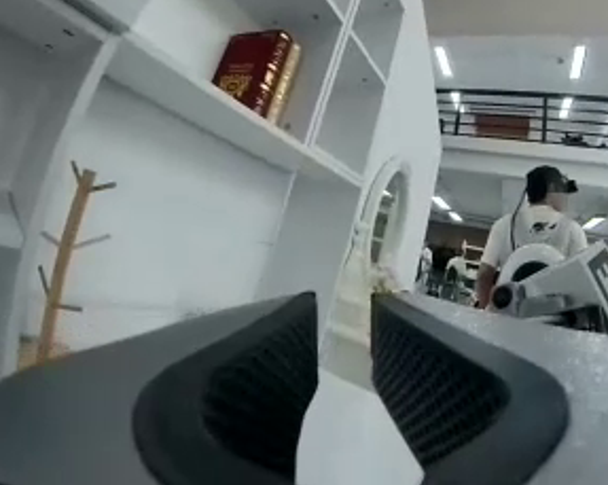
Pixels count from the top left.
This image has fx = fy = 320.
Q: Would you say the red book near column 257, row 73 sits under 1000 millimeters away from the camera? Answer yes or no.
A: yes
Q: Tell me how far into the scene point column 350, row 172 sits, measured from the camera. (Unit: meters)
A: roughly 0.796 meters
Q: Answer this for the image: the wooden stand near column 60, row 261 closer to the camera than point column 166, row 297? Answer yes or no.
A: yes
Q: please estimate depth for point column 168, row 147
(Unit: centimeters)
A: roughly 62.9 centimeters
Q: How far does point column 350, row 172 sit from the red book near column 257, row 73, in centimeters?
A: roughly 34.7 centimeters
